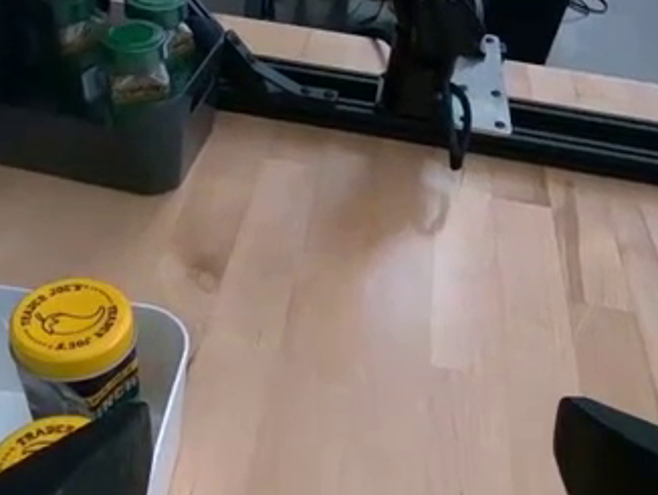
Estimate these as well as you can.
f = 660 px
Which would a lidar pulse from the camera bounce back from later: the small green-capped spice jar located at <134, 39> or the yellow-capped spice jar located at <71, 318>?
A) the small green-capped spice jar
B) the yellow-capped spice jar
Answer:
A
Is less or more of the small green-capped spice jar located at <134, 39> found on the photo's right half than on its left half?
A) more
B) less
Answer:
B
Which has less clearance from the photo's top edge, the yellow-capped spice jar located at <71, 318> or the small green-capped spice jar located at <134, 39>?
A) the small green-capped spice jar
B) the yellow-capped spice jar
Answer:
A
